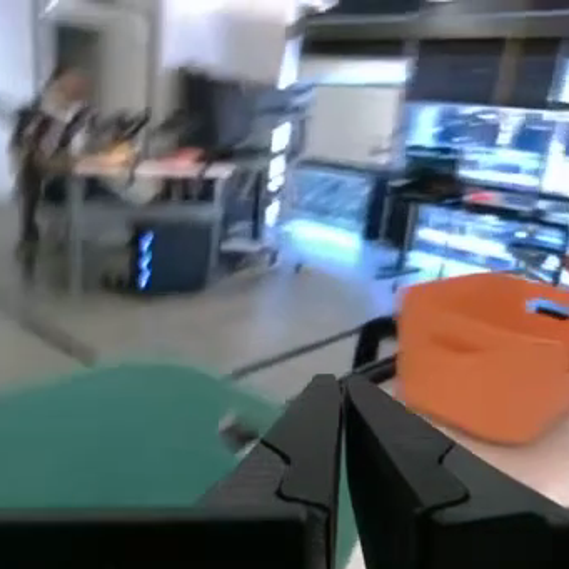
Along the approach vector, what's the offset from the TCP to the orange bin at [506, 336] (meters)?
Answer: Roughly 0.360 meters ahead of the tips.
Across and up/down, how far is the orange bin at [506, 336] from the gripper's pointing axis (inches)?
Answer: Move the gripper 7.4 inches to the right and 5.5 inches down.
